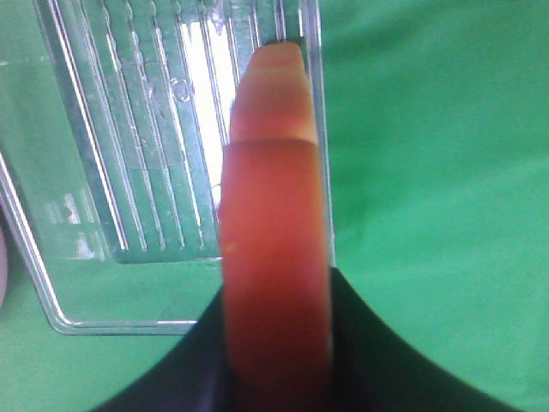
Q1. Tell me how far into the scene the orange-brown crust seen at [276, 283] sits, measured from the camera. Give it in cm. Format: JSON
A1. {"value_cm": 7.7}

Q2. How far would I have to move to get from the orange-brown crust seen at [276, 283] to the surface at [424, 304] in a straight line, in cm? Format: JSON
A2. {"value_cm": 18.3}

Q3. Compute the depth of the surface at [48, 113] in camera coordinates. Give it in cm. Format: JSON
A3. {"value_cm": 21.1}

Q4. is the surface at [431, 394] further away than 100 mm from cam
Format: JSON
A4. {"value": false}

